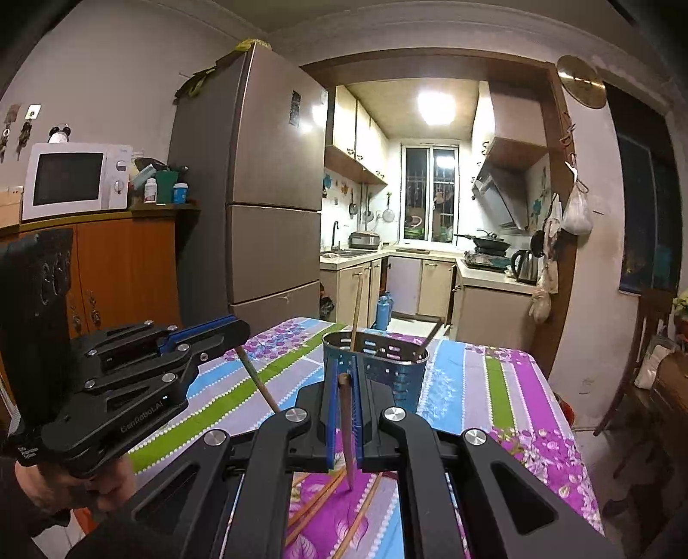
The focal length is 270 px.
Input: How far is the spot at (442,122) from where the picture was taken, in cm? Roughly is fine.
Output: 235
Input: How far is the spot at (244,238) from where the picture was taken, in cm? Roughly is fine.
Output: 86
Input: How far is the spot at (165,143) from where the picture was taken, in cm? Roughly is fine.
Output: 96
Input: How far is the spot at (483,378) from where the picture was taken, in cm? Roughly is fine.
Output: 50
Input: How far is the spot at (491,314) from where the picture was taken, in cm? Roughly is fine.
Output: 140
